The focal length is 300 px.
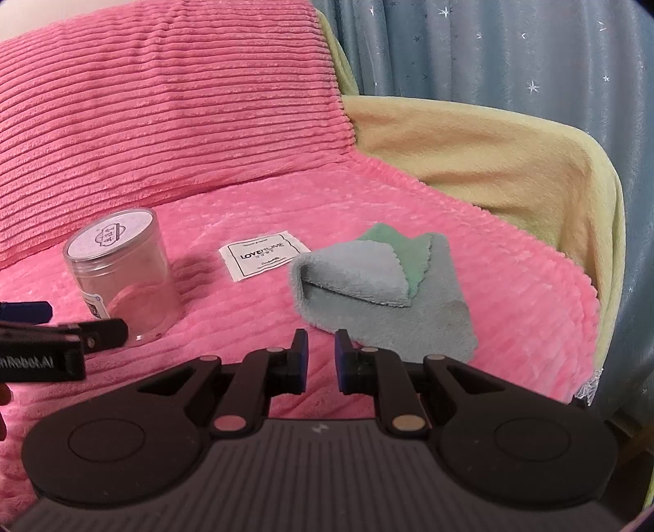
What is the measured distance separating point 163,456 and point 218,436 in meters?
0.01

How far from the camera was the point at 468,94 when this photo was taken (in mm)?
529

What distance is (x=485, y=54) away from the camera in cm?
45.1

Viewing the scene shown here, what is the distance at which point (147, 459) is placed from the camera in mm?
41

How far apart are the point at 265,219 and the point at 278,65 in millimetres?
376

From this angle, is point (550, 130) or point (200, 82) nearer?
point (550, 130)

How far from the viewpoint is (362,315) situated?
0.22 metres

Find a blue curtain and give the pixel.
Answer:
(511, 53)

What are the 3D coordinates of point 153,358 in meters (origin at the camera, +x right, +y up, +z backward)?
(-0.125, -0.065, -0.196)

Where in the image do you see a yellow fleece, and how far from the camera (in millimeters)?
[490, 156], 391 millimeters

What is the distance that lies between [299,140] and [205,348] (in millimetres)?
495

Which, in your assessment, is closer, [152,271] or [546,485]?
[546,485]

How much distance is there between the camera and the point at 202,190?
517 mm

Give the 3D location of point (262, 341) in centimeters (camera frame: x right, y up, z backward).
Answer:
(-4.3, -5.1, -21.2)

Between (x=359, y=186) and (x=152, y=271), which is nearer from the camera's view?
(x=152, y=271)

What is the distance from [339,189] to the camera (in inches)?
19.07

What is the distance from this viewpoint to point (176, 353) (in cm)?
20.4

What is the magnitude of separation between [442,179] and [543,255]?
9.76 inches

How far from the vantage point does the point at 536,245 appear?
318 millimetres
